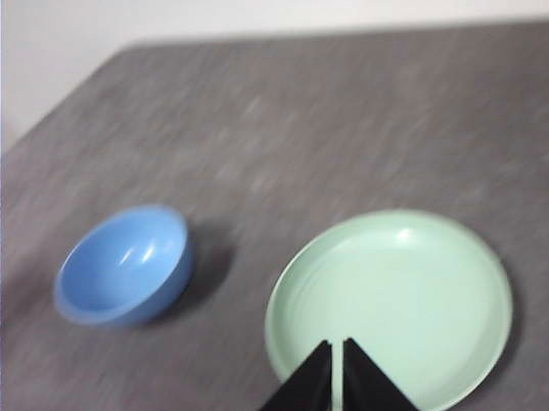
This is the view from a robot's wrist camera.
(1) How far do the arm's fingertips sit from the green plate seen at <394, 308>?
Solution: about 28 cm
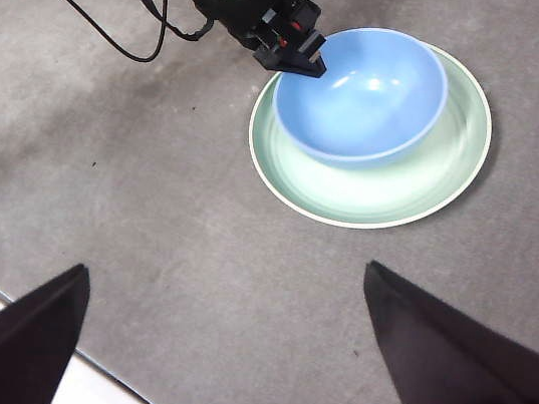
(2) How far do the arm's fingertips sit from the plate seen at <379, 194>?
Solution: about 29 cm
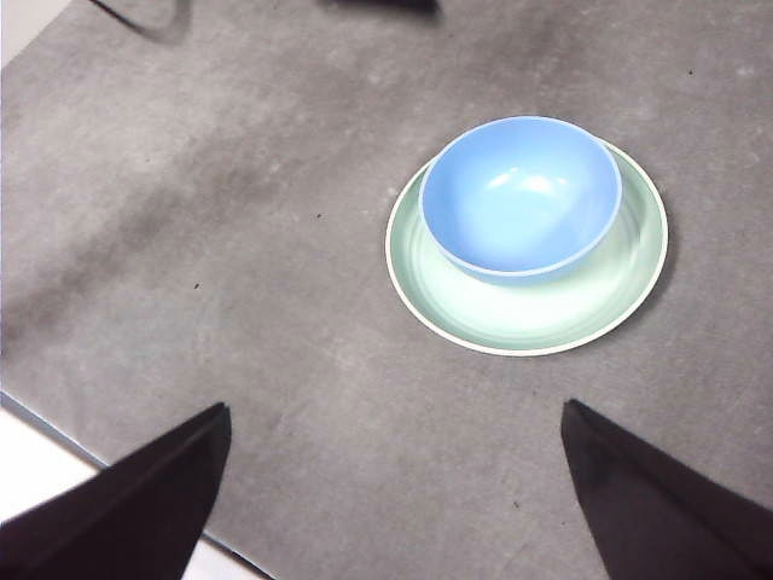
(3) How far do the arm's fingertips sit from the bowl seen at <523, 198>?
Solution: about 35 cm
